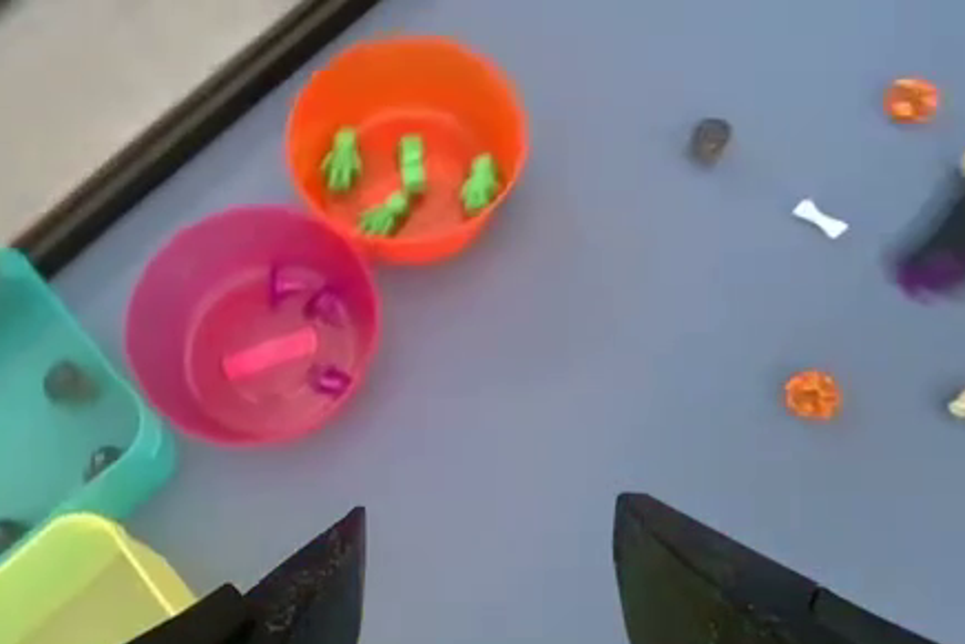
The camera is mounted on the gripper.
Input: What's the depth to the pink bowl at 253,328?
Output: 37.1 cm
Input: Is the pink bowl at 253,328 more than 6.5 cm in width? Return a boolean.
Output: true
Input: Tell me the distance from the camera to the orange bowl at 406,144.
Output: 38.1 cm
